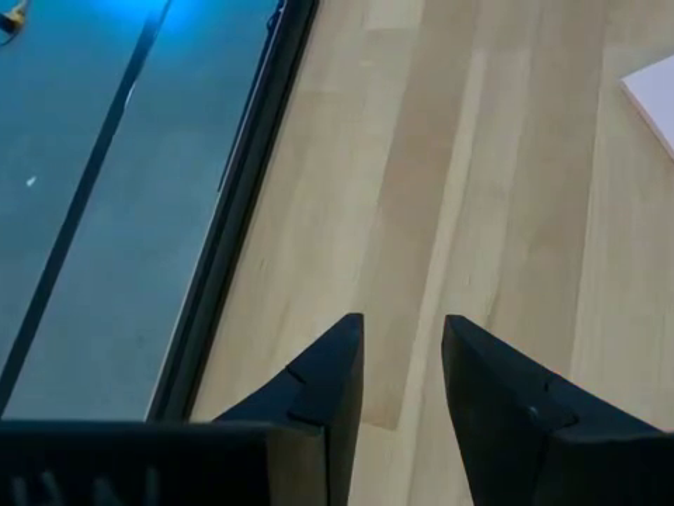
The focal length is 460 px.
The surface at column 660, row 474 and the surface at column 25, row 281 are 76.5 inches apart.
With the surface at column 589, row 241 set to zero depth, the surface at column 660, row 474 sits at -9.6 inches.
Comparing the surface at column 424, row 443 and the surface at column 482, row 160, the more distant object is the surface at column 482, row 160.
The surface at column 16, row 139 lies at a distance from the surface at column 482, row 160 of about 85.1 inches.
